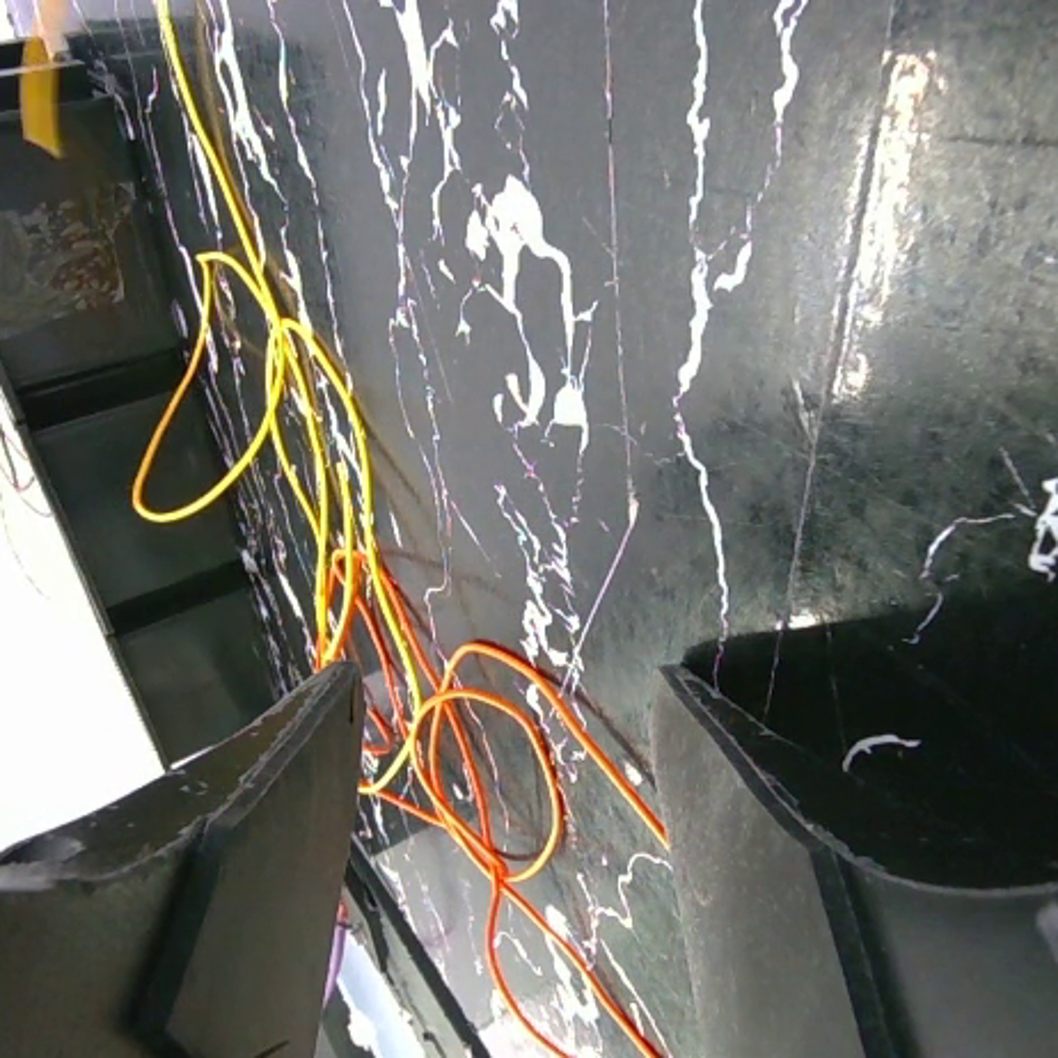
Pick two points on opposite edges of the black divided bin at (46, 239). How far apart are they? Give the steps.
True size ≈ 7.4 cm
Edges: (14, 410), (180, 338)
Size in the image = √((180 − 14)² + (410 − 338)²) = 181 px
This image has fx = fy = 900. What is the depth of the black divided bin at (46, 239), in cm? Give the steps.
Depth = focal length × true size ÷ size in the image = 900 × 7.4 ÷ 181 = 36.8 cm
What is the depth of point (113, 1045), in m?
0.062
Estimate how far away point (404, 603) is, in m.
0.262
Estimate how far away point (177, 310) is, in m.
0.386
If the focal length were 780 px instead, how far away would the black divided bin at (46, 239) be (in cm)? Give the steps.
Depth = focal length × true size ÷ size in the image = 780 × 7.4 ÷ 181 = 31.9 cm
